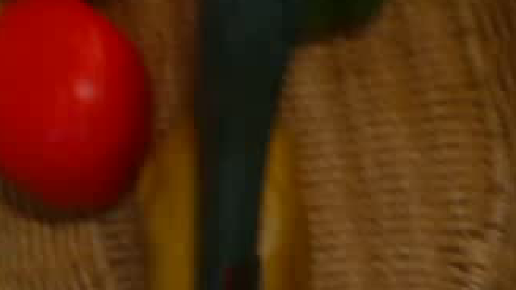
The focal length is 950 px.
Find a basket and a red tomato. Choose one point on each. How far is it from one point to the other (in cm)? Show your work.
Basket: at (475, 133), depth ≈ 35.4 cm
Red tomato: at (54, 93), depth ≈ 33.0 cm
Gap in the image plane ≈ 15.1 cm
Depth gap = 35.4 - 33.0 = 2.4 cm
Distance = √(gap in the image plane² + depth gap²) = √(15.1² + 2.4²) = 15.3 cm
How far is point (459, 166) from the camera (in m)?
0.353
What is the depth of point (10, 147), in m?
0.330
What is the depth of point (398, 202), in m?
0.355
